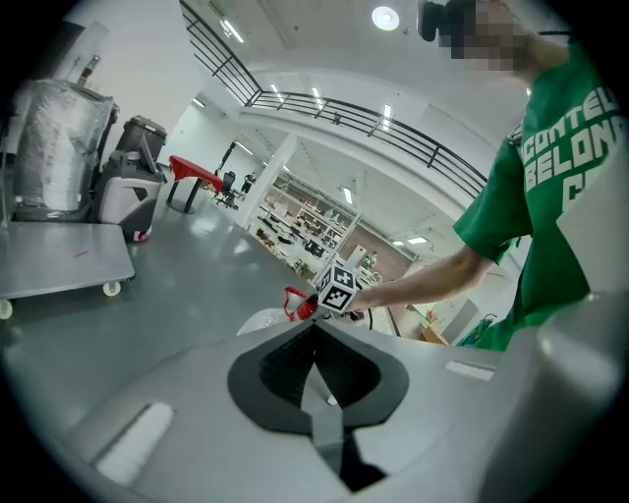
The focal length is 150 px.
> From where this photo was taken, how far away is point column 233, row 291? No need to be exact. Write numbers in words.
one hundred thirty-seven centimetres
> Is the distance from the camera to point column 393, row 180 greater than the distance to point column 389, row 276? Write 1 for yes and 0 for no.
0
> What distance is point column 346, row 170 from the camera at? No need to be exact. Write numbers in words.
three hundred sixty-two centimetres
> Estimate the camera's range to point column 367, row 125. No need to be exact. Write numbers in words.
two hundred forty-five centimetres
